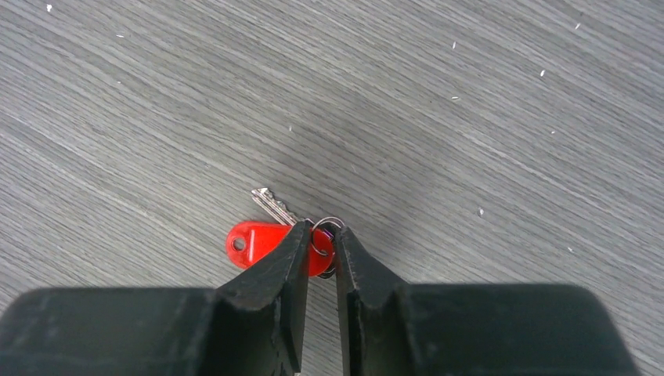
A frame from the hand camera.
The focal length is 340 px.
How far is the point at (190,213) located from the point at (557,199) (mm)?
171mm

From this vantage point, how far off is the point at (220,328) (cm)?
4.0cm

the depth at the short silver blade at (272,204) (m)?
0.157m

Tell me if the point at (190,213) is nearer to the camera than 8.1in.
Yes

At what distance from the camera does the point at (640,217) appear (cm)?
15.6cm

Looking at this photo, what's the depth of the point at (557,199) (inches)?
6.2in

